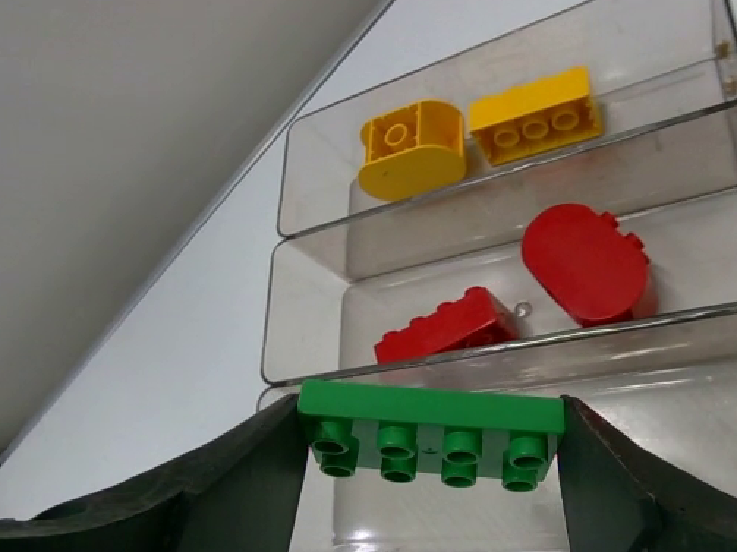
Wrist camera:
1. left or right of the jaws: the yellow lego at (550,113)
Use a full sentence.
In the photo, the yellow lego at (550,113) is found to the right of the gripper.
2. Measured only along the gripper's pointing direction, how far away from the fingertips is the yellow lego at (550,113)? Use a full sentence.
The axial distance from the jaws to the yellow lego at (550,113) is 19.1 cm.
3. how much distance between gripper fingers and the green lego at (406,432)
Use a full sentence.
The straight-line distance between the gripper tips and the green lego at (406,432) is 1.5 cm.
